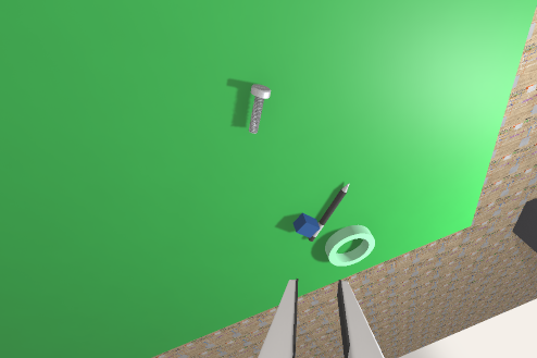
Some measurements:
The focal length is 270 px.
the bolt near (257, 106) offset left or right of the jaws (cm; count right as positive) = -6.7
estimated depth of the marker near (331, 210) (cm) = 49.6
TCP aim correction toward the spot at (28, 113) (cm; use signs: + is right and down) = [-29.4, -4.6]
